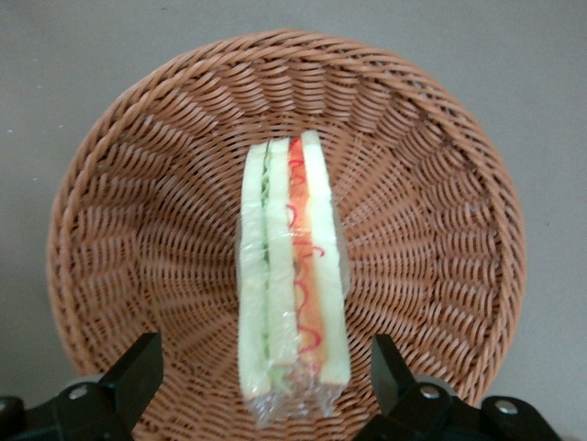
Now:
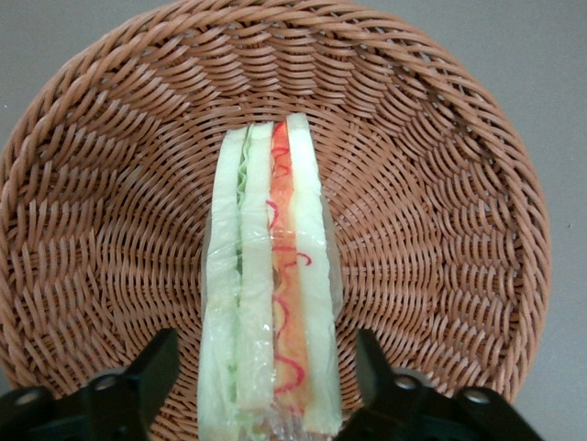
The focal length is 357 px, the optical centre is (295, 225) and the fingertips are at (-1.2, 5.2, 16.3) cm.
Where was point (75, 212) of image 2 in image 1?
[121, 216]
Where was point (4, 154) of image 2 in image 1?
[70, 168]
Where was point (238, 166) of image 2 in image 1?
[261, 176]
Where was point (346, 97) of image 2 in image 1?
[351, 116]
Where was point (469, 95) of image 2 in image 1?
[454, 115]
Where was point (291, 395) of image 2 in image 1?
[311, 355]
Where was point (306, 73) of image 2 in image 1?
[317, 96]
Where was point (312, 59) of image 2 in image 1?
[322, 85]
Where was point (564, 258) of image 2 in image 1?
[544, 252]
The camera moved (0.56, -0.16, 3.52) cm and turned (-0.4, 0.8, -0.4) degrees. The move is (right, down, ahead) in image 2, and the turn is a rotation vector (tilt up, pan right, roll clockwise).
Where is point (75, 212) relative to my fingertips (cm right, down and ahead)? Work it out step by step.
Same point in image 1: (121, 216)
Lens distortion: small
Without the rotation = (121, 216) rotated by (0.4, -0.8, 0.4) degrees = (115, 212)
Shift in x = 115 - 75 = 40 px
Pixels from centre = 115 - 295 = -180 px
Depth = (focal length · move right - pixels from centre · move ahead) / shift = (357 · 0.56 - (-180) · 3.52) / 40 = (199.92 - (-633.6)) / 40 = 833.52 / 40 = 20.8 cm
Right of the camera = (x - centre x) · depth / focal length = (75 - 295) · 20.8 / 357 = -12.8 cm
Down from the camera = (y - centre y) · depth / focal length = (212 - 225) · 20.8 / 357 = -0.8 cm
Offset = (right, down, depth) - fingertips = (-12.8, -0.8, 20.8) - (-1.2, 5.2, 16.3) = (-11.6, -6.0, 4.5) cm
Between the fingers? no
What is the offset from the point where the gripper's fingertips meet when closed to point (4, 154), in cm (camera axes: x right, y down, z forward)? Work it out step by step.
Same point in image 1: (70, 168)
Lens distortion: small
Without the rotation = (70, 168) rotated by (0.4, -0.8, 0.4) degrees = (63, 163)
Shift in x = 63 - 4 = 59 px
Pixels from centre = 63 - 295 = -232 px
Depth = (focal length · move right - pixels from centre · move ahead) / shift = (357 · 0.56 - (-232) · 3.52) / 59 = (199.92 - (-816.64)) / 59 = 1016.56 / 59 = 17.2 cm
Right of the camera ≈ -14.2 cm
Down from the camera ≈ -3.4 cm
Offset = (right, down, depth) - fingertips = (-14.2, -3.4, 17.2) - (-1.2, 5.2, 16.3) = (-13.0, -8.6, 0.9) cm
Between the fingers? no
